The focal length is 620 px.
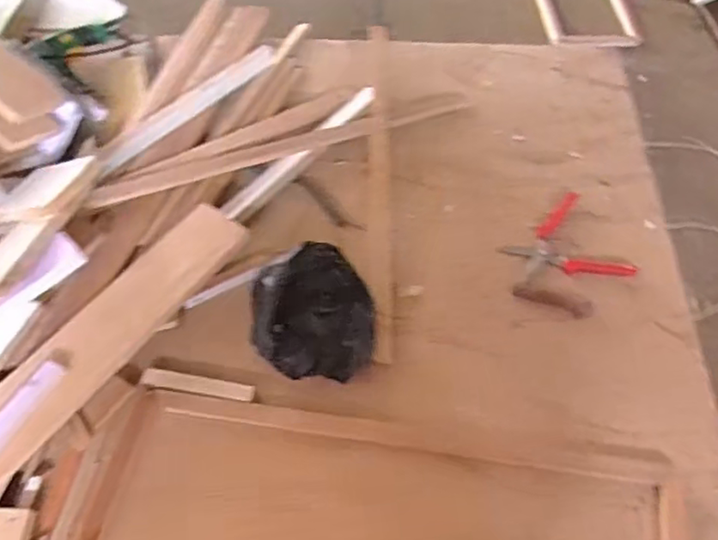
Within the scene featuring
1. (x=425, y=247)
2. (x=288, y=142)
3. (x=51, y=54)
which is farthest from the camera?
(x=51, y=54)

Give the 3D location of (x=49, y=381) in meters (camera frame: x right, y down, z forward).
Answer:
(-0.353, 0.127, 0.708)

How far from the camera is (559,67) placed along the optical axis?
45.04 inches

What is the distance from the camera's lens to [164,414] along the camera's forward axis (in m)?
0.773

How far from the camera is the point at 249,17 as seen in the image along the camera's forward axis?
1.221 m

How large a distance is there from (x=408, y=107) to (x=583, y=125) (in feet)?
1.004

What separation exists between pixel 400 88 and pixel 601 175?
0.361 meters

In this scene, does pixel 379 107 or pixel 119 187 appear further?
pixel 379 107

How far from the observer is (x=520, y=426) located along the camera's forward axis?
73.5 cm

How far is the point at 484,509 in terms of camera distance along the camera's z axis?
2.424ft

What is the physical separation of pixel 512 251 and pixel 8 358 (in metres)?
0.657

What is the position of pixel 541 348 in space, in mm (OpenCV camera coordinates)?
(229, 99, 781)

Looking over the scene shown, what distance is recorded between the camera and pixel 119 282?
31.45 inches

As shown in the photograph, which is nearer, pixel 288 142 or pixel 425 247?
pixel 425 247

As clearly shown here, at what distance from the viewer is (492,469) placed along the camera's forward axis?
74.0cm

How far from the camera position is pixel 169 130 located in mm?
1031

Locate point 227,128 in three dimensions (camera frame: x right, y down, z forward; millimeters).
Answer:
(-221, -237, 1044)

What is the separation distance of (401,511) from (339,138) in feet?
1.887

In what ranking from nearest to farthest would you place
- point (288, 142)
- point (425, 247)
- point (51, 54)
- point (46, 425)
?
1. point (46, 425)
2. point (425, 247)
3. point (288, 142)
4. point (51, 54)

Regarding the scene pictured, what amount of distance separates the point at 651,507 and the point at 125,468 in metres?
0.598

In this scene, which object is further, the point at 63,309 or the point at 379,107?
the point at 379,107

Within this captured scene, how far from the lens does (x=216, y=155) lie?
99.8 cm

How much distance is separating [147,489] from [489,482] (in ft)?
1.339
